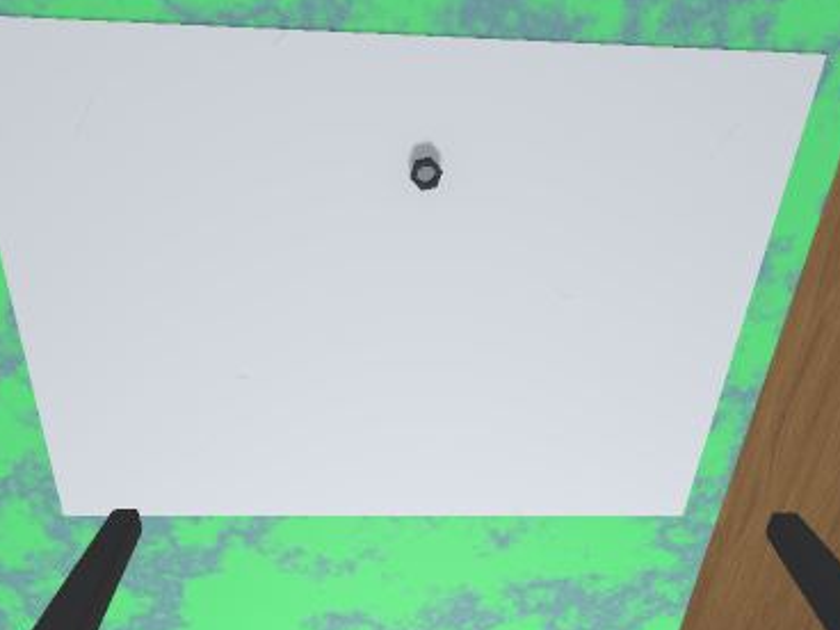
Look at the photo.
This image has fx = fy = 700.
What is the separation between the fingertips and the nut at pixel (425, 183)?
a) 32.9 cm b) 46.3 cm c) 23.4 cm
c)
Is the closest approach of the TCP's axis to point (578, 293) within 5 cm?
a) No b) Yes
a)
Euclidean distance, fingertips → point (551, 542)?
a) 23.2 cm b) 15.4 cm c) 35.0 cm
c)
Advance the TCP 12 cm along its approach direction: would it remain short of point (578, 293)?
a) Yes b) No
a)
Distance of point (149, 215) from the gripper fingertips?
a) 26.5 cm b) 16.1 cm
a)
